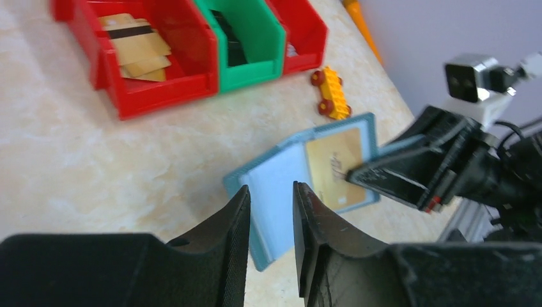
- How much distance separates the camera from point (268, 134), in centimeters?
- approx. 40 cm
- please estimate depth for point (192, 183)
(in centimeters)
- approx. 31 cm
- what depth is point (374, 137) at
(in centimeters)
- approx. 26 cm
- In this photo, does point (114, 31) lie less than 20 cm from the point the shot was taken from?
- no
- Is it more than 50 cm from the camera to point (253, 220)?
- no
